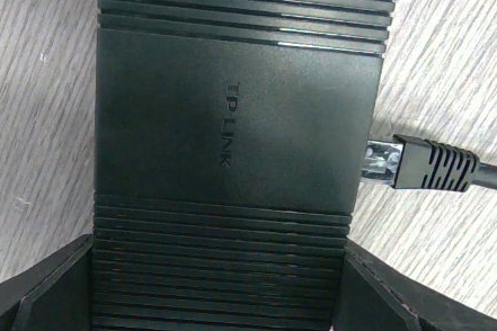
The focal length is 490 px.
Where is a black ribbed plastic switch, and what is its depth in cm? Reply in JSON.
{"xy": [246, 5], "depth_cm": 10.6}
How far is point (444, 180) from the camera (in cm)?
13.0
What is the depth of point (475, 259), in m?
0.163
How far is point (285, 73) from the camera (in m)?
0.110
